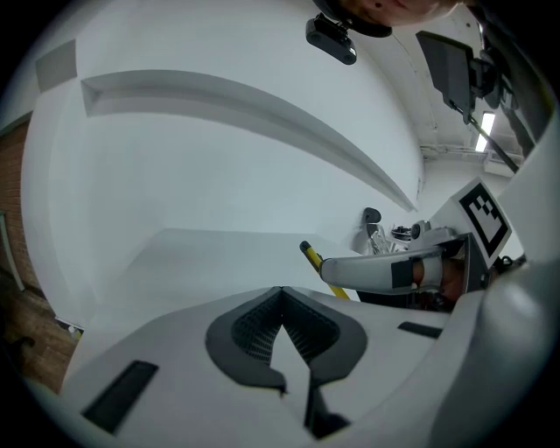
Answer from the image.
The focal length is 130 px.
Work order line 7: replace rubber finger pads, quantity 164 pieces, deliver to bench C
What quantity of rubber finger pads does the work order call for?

The work order calls for 164 pieces.

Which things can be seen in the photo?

In view are dark gripper fingers, a yellow stick with a dark end, a white device with a black-and-white square marker, a white wall, a ceiling light and part of a brown floor.

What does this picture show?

It is a fisheye view over a gripper with dark ridged fingers, looking across a plain white surface and wall, with another gripper-like device holding a yellow stick at the right.

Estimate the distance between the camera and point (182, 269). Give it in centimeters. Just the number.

32.0

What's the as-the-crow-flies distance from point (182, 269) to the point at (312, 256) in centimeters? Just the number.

38.0

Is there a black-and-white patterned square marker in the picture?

Yes, there is a black-and-white patterned square marker on the right side.

